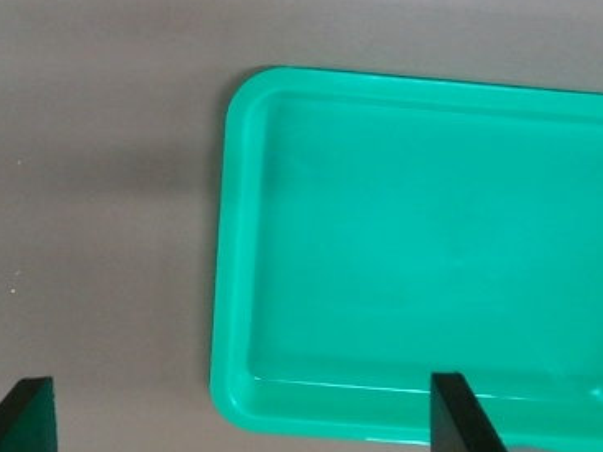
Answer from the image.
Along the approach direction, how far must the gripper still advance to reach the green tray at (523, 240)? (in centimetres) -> It's 27.3 cm.
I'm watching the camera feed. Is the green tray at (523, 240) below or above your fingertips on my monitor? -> In the image, the green tray at (523, 240) is above the fingertips.
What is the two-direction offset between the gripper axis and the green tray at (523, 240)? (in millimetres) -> You'd move 179 mm right and 33 mm down.
